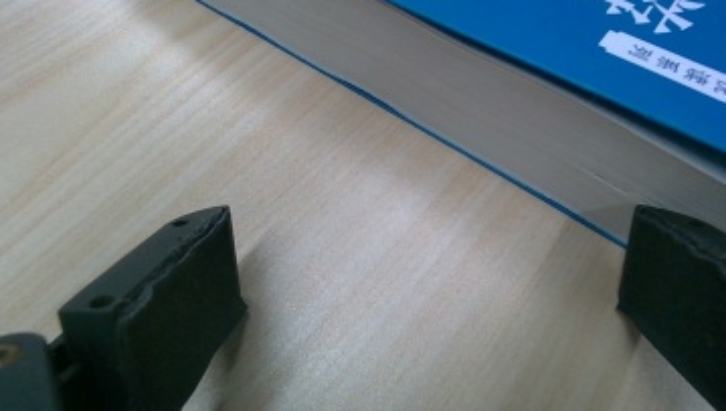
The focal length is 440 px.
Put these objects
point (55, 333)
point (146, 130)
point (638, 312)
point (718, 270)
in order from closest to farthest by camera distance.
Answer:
point (718, 270) < point (638, 312) < point (55, 333) < point (146, 130)

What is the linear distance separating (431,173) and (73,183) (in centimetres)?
9.6

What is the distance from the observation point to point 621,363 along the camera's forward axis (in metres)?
0.10

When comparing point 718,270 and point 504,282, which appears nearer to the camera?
point 718,270

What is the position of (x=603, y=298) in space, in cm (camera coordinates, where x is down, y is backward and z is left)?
(2.2, -10.1, -5.7)

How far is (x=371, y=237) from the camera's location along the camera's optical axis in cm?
11.1

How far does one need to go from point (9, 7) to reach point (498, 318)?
184 millimetres

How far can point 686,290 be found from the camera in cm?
6.8

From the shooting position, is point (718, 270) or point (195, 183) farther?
point (195, 183)

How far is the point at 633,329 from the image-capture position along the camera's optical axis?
0.321 ft

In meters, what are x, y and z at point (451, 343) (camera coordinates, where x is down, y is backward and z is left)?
(0.031, -0.098, -0.020)

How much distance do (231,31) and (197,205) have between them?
0.06m

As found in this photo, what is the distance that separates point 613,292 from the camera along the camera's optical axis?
0.334 ft

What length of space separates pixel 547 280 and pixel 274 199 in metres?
0.07

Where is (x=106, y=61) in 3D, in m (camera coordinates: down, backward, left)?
(-0.045, -0.140, 0.080)

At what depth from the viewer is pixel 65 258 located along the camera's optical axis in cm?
11.1

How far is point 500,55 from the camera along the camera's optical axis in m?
0.09

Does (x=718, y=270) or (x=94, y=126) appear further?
(x=94, y=126)

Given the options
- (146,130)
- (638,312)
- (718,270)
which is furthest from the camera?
(146,130)

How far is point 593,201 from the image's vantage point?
0.338 ft

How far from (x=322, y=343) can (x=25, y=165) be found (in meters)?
0.10

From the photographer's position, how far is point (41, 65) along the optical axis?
14.0cm
